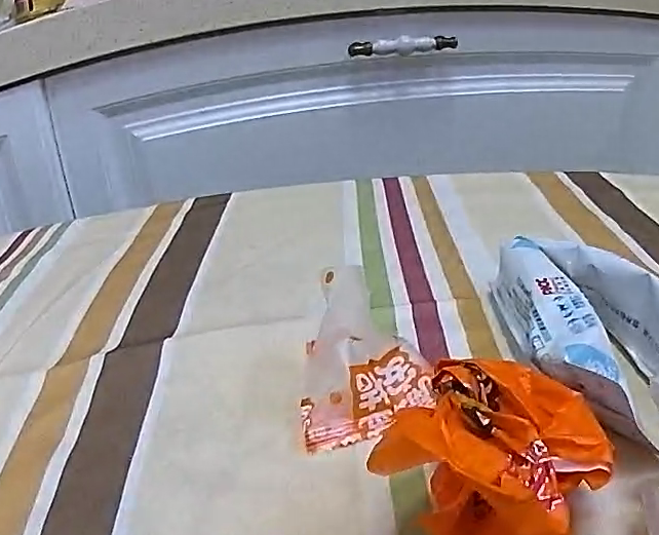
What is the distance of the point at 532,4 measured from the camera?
2.101 ft

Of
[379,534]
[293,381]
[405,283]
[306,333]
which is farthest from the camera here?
[405,283]

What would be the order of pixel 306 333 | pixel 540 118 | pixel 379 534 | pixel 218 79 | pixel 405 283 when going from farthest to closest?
pixel 540 118 → pixel 218 79 → pixel 405 283 → pixel 306 333 → pixel 379 534

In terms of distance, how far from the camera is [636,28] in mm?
677

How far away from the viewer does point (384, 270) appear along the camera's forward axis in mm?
332

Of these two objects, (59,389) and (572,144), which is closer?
(59,389)

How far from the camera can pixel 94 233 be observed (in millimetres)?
454

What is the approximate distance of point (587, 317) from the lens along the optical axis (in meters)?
0.215

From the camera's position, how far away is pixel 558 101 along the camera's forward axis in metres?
0.711

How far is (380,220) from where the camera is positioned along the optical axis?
397mm

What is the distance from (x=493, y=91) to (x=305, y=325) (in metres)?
0.506

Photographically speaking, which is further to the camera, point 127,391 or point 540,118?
point 540,118

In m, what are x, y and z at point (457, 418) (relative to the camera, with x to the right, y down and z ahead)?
(0.033, 0.039, 0.159)

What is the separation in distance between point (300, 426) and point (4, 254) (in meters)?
0.349

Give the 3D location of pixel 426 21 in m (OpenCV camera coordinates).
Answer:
(0.094, -0.272, 0.649)

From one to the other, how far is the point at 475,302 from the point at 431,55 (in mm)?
460

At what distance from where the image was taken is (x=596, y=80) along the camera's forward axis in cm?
70.8

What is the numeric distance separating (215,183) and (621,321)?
53.1 centimetres

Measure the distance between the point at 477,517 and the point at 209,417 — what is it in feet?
0.413

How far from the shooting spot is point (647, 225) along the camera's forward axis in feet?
1.185

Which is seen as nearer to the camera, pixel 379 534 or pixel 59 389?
pixel 379 534

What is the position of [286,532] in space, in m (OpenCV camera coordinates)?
(-0.015, 0.080, 0.181)

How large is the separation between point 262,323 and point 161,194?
44.3cm
